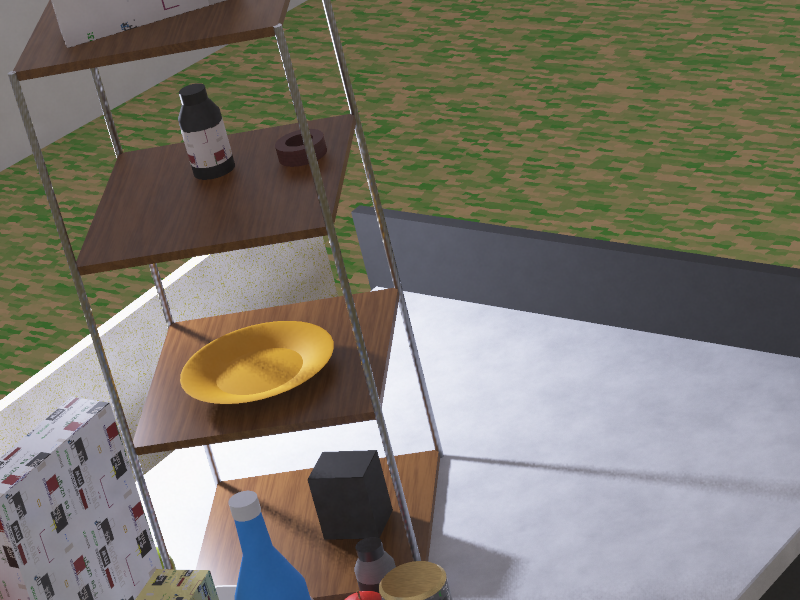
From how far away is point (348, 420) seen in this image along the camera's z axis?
109.92 inches

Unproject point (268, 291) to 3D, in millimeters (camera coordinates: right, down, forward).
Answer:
(-183, -12, 3550)

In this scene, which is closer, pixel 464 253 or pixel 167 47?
pixel 167 47

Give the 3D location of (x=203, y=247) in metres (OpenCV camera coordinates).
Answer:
(-0.208, -0.056, 2.701)

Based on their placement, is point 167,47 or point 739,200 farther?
point 739,200

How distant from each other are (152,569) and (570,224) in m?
2.629

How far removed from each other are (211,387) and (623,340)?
0.642 m

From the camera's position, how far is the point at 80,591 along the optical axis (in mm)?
2789

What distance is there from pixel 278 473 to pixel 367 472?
0.236 m

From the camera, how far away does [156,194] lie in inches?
112.04

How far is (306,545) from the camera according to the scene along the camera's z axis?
301.1 centimetres

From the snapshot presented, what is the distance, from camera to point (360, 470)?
2.963 metres

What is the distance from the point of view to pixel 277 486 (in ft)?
10.310

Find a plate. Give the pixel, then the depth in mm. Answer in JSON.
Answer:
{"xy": [256, 362], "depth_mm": 2934}

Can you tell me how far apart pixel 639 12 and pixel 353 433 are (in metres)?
3.281

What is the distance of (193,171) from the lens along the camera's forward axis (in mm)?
2860

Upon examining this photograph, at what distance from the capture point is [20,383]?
5309mm
